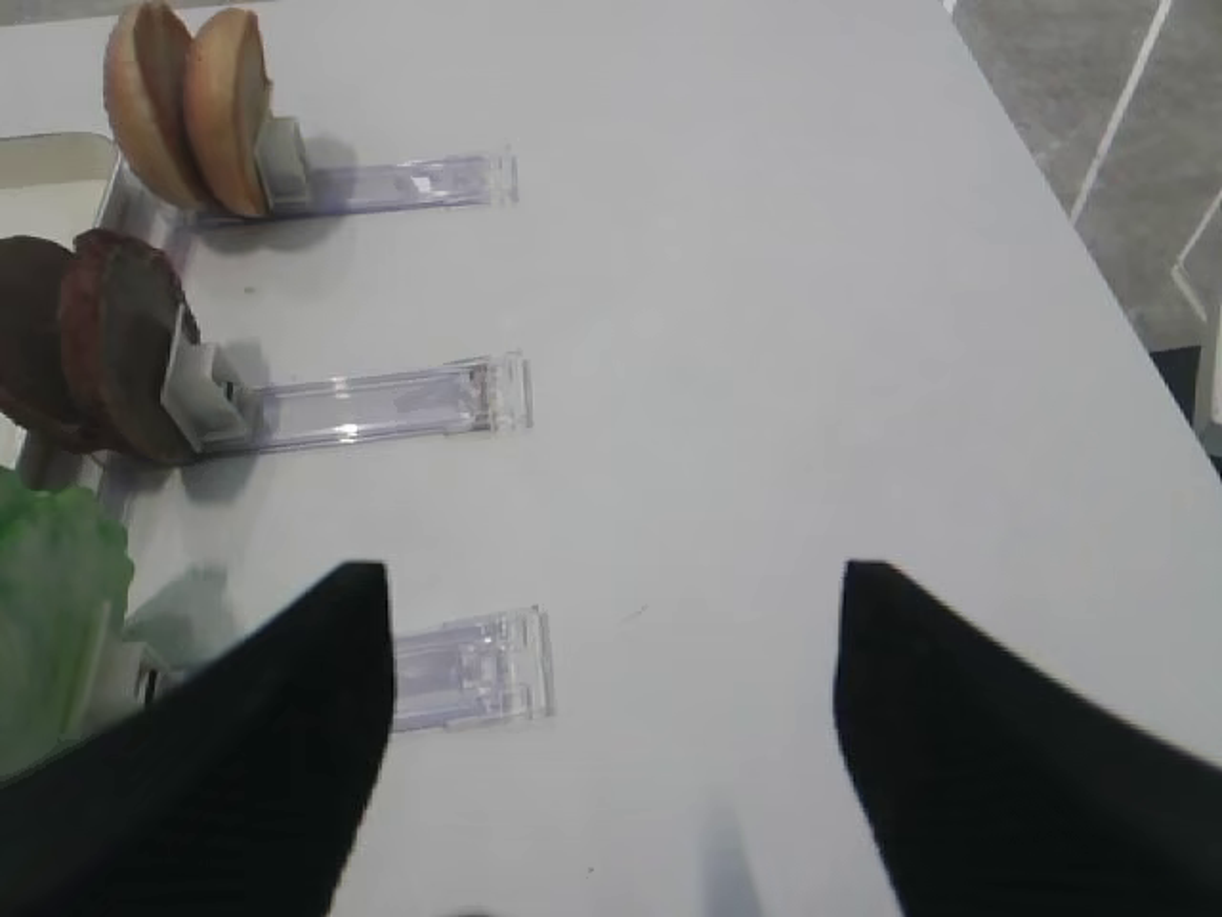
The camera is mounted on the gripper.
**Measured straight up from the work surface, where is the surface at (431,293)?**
Its height is 0 cm.

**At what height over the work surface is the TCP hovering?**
I'd estimate 21 cm.

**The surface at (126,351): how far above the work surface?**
Its height is 7 cm.

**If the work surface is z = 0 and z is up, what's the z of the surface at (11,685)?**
It's 7 cm up.

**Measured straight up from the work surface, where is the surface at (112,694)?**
Its height is 4 cm.

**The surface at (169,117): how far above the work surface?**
Its height is 7 cm.

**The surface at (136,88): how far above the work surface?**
It's 9 cm up.

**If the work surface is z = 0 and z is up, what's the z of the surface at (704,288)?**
It's 0 cm up.

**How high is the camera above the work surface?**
The camera is at 32 cm.

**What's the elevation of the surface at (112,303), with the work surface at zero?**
Its height is 8 cm.

